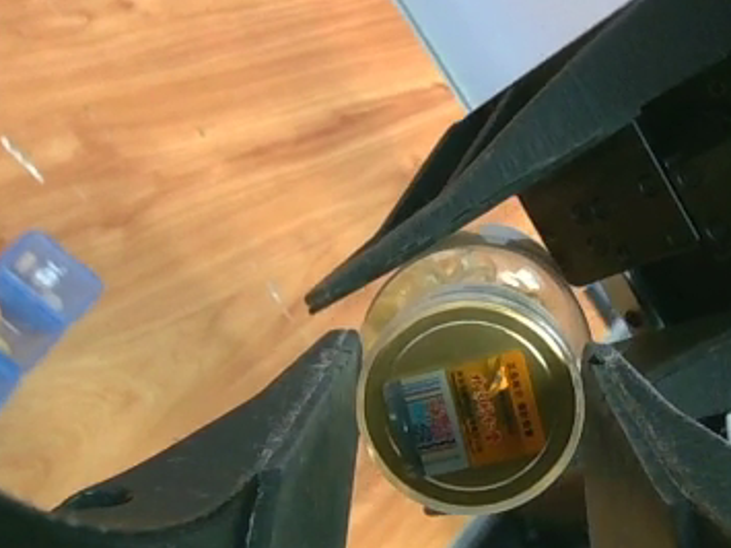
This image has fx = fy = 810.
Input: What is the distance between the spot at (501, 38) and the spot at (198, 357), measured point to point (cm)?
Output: About 46.3 centimetres.
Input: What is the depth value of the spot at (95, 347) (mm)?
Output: About 387 millimetres.
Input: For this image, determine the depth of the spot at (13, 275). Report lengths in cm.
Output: About 35.5 centimetres.
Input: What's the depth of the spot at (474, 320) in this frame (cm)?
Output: About 13.5 centimetres.
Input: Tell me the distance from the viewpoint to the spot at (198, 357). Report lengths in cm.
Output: About 41.8 centimetres.
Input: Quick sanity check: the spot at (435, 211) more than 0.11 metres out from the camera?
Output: Yes.
